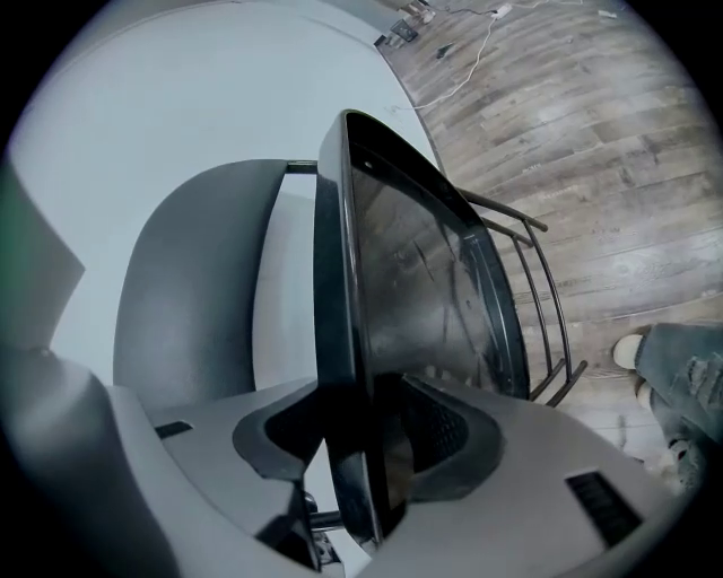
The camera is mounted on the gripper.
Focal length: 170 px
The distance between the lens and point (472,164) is 62.8 centimeters.
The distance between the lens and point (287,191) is 26.6 centimeters.
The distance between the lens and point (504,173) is 51.5 centimeters.
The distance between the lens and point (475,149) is 59.9 centimeters.
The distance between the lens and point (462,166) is 67.4 centimeters.
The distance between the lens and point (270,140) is 25.5 centimeters.
